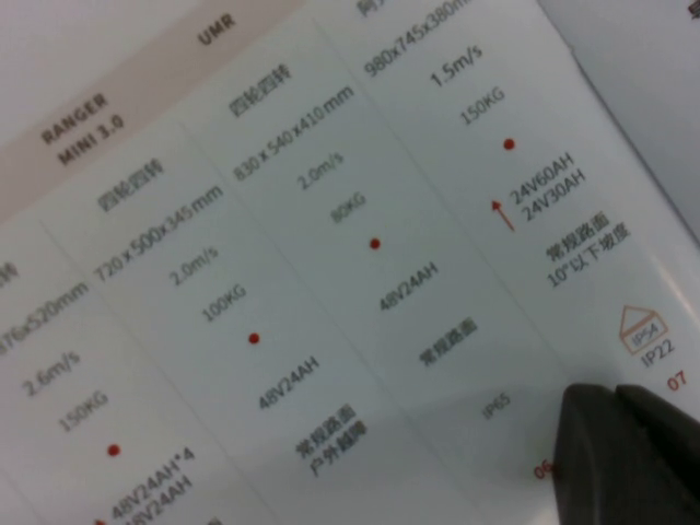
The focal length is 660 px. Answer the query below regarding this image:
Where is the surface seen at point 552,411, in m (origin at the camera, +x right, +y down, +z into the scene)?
(0.037, 0.025, 0.117)

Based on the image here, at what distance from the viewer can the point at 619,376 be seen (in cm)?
11.9

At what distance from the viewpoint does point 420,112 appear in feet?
0.38

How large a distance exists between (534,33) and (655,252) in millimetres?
45

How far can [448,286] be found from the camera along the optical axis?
11.5 centimetres

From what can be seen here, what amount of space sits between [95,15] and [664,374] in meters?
0.12

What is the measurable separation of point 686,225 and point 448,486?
0.212ft

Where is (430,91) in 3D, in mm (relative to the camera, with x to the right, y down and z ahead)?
(15, -31, 115)

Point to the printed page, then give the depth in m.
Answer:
[329, 275], 0.111 m

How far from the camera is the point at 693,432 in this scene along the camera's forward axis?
0.09 meters

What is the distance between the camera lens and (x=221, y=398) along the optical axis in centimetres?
10.9

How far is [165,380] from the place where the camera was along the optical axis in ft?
0.35

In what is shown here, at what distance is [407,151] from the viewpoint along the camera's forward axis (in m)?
0.11

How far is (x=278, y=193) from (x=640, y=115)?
0.222ft

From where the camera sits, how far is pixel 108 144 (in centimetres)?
10.7
